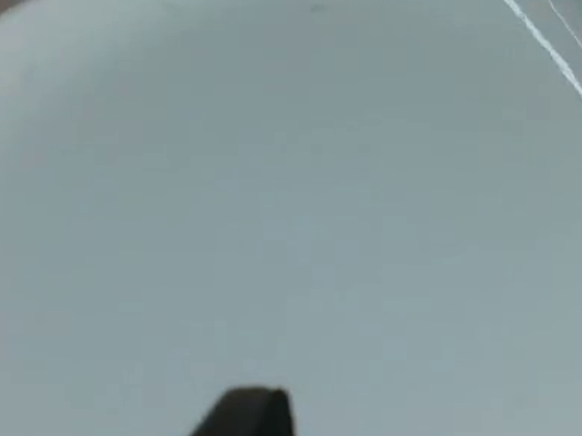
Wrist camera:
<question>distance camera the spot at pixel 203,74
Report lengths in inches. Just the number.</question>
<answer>15.9</answer>
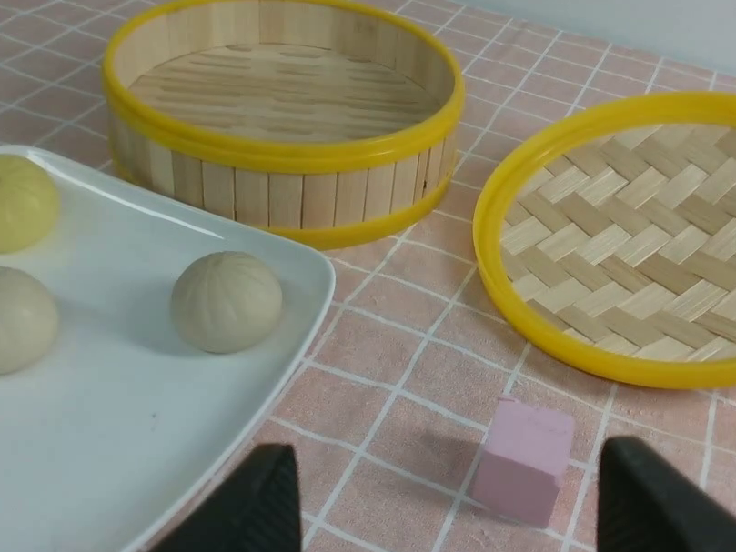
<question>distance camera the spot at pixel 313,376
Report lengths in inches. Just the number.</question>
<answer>15.8</answer>
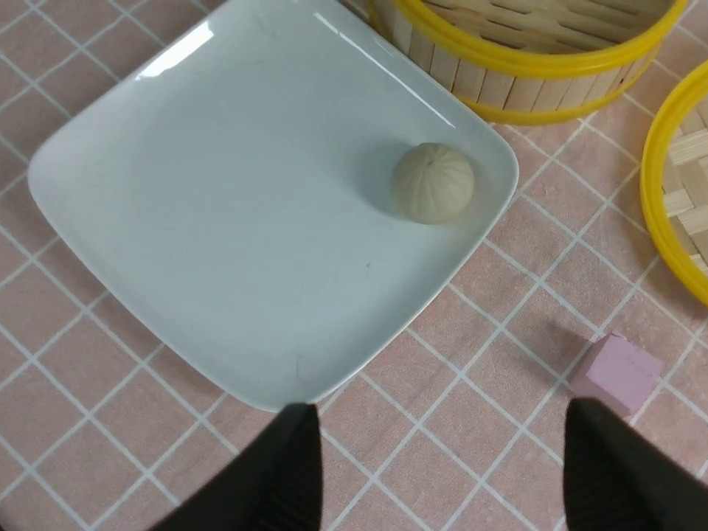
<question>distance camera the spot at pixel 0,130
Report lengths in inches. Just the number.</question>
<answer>18.2</answer>
